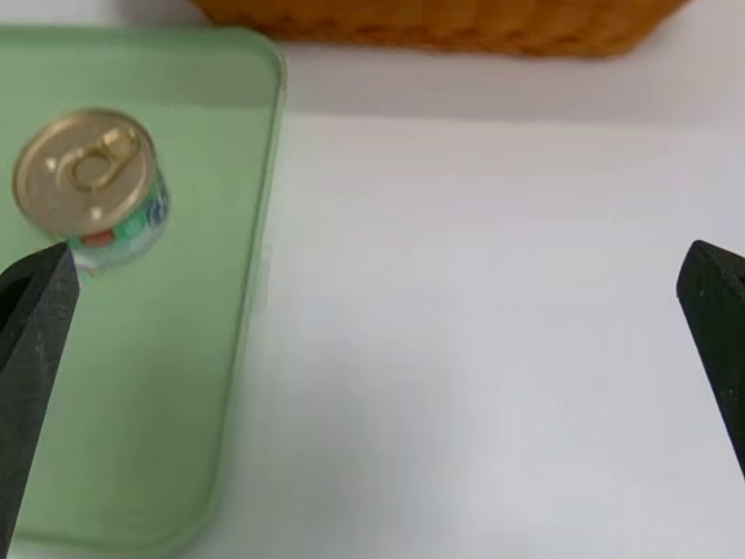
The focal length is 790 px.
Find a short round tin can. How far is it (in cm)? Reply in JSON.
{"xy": [91, 195], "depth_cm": 34.9}
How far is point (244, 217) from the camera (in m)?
0.38
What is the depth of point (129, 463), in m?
0.33
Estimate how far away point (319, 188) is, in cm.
38.1
